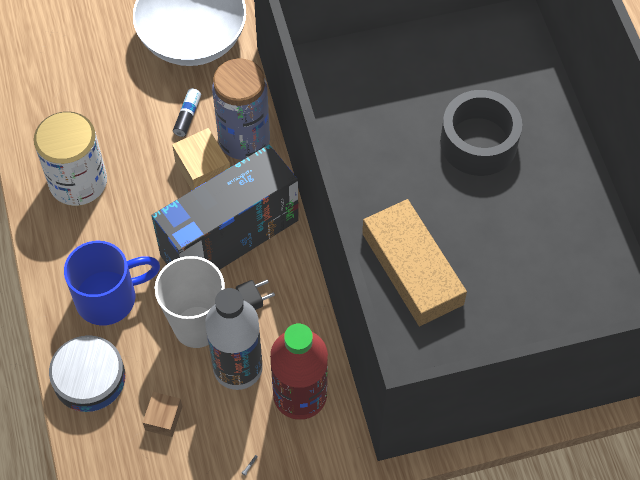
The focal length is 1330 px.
Could you tell me whether the can @ (87, 373) would fit into a gap 0.06 meters wide? True or false?
false
Range to the bottle @ (234, 340)?
1.45 meters
